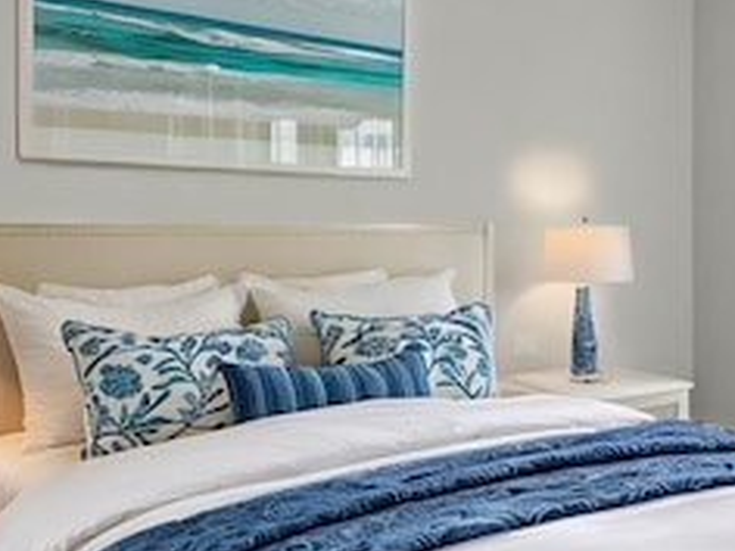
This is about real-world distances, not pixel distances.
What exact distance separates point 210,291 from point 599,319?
6.57 ft

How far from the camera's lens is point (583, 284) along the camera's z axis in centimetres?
425

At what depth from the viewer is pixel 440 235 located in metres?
4.09

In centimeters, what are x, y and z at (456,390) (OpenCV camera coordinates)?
(27, 34, 323)

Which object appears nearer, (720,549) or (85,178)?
(720,549)

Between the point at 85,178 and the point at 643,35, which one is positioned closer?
the point at 85,178

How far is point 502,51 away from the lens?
14.4 feet

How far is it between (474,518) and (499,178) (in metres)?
2.57

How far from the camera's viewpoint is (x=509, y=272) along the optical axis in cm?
445

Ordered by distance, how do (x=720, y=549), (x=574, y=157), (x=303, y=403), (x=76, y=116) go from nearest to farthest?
(x=720, y=549), (x=303, y=403), (x=76, y=116), (x=574, y=157)

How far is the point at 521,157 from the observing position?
4454mm

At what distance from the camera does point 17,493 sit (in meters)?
2.75

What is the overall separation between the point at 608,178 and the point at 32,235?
2516 millimetres

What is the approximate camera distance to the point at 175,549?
6.32 ft

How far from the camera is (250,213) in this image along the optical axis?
376cm

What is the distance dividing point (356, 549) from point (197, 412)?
1122 mm

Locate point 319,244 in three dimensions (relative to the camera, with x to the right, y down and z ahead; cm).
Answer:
(-16, -11, 379)

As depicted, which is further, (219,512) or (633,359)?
(633,359)

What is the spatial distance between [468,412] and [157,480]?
840mm

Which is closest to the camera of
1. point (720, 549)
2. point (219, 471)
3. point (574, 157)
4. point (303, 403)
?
point (720, 549)

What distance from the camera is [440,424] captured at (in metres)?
2.65

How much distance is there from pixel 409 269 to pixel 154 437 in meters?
1.45

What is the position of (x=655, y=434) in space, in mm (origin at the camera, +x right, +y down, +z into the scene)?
(706, 388, 2635)
